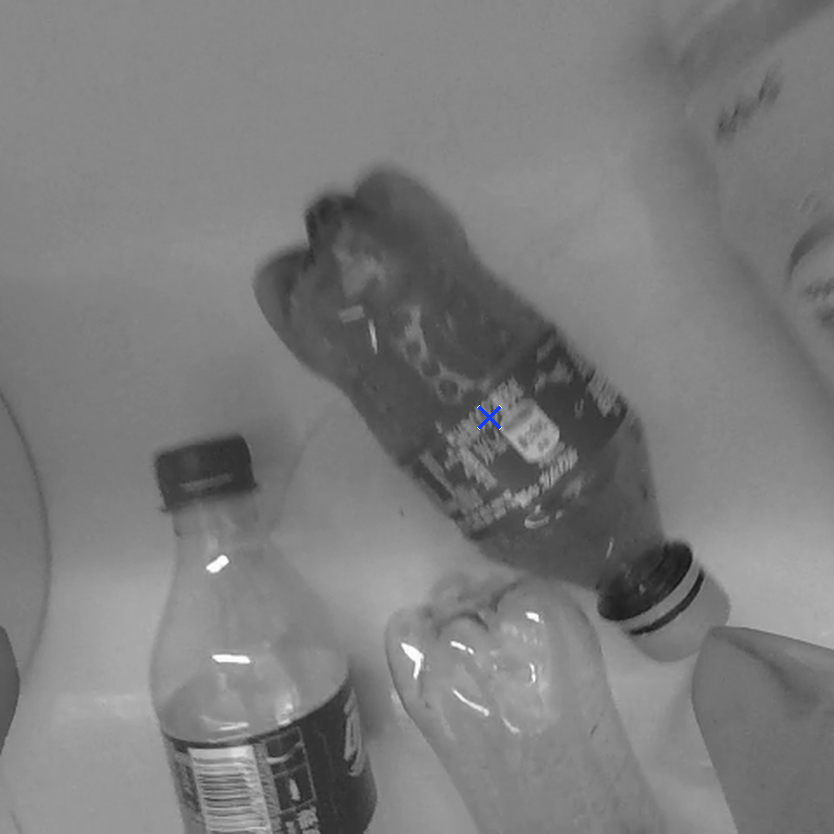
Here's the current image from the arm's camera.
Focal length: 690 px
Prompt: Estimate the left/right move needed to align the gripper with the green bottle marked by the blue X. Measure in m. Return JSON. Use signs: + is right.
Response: {"right_m": 0.034}

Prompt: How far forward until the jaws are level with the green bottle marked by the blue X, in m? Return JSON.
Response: {"value_m": 0.087}

